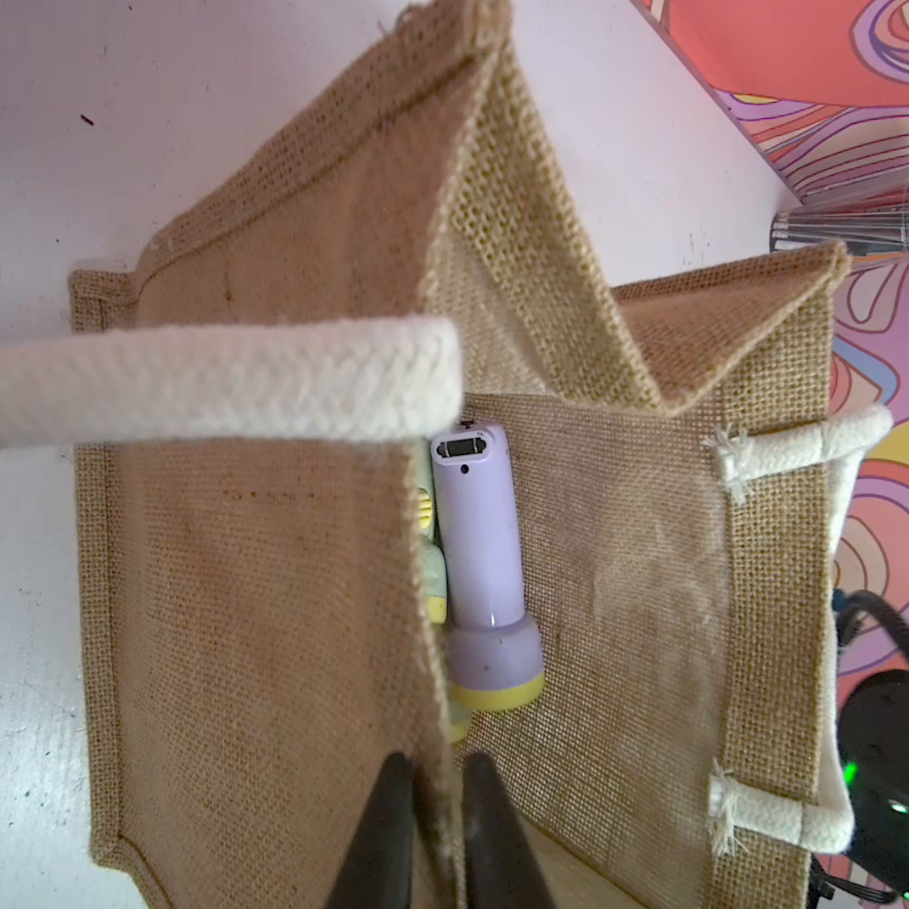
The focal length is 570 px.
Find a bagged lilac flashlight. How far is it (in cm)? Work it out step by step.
Location: (477, 540)
Opposite edges: (446, 574), (523, 561)
Size in pixels = sqrt((523 - 446)^2 + (574 - 561)^2) = 78 px
Real size: about 3.8 cm
Depth = focal length * real size / size in pixels = 570 * 3.8 / 78 = 27.8 cm
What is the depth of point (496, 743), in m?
0.285
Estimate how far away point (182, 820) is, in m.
0.188
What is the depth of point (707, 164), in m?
0.614
